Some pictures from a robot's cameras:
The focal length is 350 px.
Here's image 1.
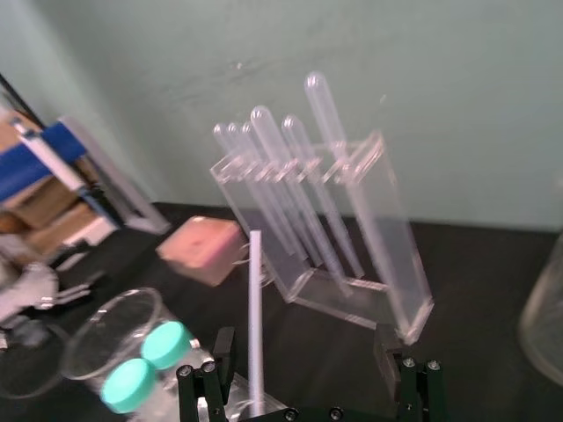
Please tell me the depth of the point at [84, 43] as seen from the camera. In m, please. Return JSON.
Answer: {"value_m": 1.106}
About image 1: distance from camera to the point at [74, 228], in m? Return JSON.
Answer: {"value_m": 1.653}
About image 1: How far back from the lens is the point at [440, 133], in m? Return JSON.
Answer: {"value_m": 0.613}
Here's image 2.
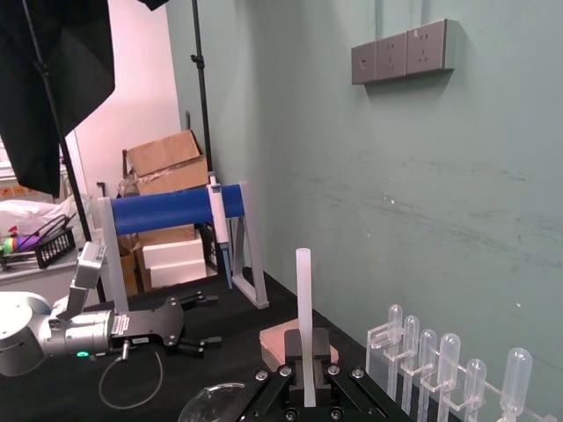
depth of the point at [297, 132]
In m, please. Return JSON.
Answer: {"value_m": 1.196}
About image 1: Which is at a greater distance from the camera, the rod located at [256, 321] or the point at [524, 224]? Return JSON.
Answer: {"value": "point at [524, 224]"}
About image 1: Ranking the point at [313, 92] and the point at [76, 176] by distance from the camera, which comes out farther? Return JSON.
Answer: {"value": "point at [76, 176]"}
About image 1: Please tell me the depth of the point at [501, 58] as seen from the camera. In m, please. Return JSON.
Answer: {"value_m": 0.483}
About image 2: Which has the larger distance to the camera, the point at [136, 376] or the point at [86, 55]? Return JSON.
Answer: {"value": "point at [86, 55]"}
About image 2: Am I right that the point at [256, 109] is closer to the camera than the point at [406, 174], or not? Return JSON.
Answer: {"value": false}
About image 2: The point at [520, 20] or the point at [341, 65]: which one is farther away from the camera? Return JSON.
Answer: {"value": "point at [341, 65]"}
